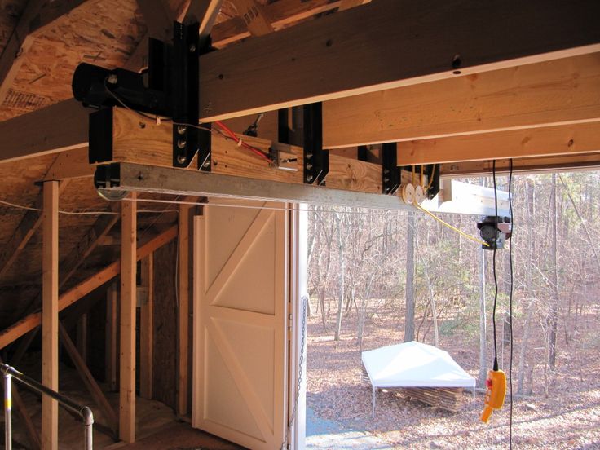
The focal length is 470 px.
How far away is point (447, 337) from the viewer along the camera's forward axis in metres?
9.37

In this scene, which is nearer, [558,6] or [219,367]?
[558,6]

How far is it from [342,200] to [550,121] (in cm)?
80

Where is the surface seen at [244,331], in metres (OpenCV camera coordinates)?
(-0.52, 0.99, 4.33)

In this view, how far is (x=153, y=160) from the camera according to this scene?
1228 millimetres

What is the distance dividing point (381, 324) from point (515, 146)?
342 inches

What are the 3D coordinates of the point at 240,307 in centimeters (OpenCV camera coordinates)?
(-55, 77, 437)

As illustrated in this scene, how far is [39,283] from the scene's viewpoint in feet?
17.0

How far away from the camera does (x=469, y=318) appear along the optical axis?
947cm

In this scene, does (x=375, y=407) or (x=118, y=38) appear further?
(x=375, y=407)

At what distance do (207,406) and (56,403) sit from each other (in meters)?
1.42

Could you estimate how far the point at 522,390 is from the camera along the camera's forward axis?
7504 millimetres

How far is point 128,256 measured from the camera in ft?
13.5

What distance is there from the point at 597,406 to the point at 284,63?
25.1ft

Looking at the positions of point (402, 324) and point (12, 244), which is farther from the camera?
point (402, 324)

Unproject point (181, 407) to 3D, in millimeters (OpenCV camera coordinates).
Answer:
(-1215, 1866, 4781)

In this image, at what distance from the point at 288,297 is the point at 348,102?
2.55m

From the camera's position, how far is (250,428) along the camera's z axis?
4223 mm

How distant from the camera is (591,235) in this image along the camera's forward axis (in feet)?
28.9

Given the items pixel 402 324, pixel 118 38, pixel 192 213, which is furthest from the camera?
pixel 402 324

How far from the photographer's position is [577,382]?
295 inches

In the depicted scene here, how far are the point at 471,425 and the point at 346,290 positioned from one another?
491 centimetres

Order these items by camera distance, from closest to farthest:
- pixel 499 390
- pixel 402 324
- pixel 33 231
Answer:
1. pixel 499 390
2. pixel 33 231
3. pixel 402 324
